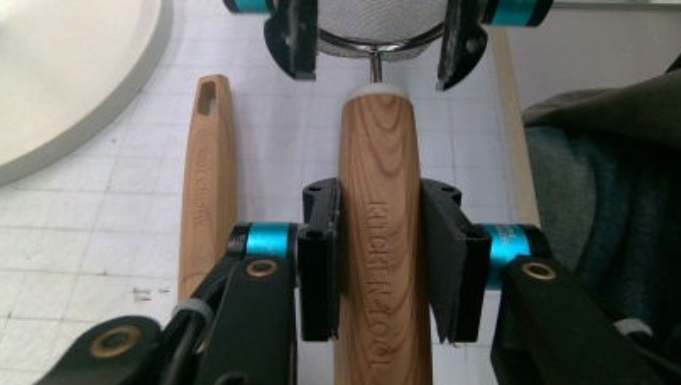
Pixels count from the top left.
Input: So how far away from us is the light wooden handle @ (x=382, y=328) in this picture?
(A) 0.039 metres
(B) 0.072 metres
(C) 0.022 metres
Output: (B) 0.072 metres
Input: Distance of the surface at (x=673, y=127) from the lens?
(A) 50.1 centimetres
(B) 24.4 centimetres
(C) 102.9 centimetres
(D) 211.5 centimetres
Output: (B) 24.4 centimetres
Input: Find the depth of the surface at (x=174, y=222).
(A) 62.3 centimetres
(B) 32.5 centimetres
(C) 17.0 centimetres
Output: (C) 17.0 centimetres
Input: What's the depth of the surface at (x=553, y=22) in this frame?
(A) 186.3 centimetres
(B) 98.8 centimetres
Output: (B) 98.8 centimetres
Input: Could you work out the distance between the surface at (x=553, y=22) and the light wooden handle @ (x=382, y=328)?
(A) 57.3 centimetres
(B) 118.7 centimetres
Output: (B) 118.7 centimetres
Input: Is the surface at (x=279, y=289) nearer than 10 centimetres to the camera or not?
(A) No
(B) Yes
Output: (B) Yes
